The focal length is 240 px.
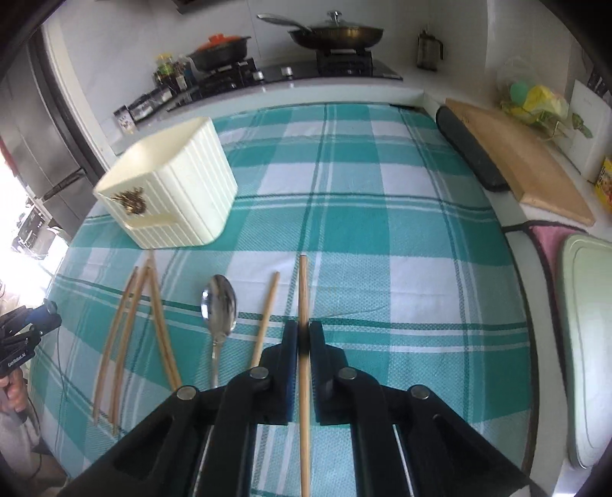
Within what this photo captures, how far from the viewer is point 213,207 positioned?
0.870ft

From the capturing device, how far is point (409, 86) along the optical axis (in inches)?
16.63

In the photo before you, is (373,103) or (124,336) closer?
(124,336)

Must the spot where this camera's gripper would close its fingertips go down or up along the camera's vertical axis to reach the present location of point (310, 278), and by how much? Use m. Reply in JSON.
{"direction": "up", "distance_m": 0.022}

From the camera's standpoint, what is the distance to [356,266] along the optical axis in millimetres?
239

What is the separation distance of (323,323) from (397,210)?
16.8cm

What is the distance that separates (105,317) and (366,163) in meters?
0.46

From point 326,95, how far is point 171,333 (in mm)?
585

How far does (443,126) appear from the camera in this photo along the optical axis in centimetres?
33.7

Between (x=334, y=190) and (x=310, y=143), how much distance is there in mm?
145

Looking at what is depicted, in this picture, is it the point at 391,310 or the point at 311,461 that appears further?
the point at 391,310

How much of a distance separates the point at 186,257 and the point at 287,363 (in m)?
0.25

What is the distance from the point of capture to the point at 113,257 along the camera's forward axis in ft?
1.02

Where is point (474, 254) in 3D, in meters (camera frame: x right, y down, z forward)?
(0.205, -0.011, 0.223)

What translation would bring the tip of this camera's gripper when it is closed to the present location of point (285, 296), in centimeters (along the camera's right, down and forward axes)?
(-1.7, -0.4, 10.4)

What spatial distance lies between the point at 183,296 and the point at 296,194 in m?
0.20

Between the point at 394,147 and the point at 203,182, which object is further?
the point at 394,147

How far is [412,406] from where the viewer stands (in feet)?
0.17

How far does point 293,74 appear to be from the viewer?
53.3 cm

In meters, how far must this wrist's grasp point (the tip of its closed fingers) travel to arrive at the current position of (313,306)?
0.10

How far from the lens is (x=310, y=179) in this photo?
0.33 meters

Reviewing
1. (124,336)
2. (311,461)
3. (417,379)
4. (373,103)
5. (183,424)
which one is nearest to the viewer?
(183,424)

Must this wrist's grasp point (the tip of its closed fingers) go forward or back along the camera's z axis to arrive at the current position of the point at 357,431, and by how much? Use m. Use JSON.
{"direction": "back", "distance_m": 0.081}

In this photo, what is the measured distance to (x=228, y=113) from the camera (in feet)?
1.71

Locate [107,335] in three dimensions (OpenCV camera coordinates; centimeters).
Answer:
(-27.0, 9.9, 23.3)

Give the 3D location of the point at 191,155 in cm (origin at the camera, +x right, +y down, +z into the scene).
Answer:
(-11.6, -11.4, 20.9)

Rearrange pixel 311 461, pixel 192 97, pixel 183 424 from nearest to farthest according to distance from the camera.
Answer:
pixel 183 424
pixel 311 461
pixel 192 97
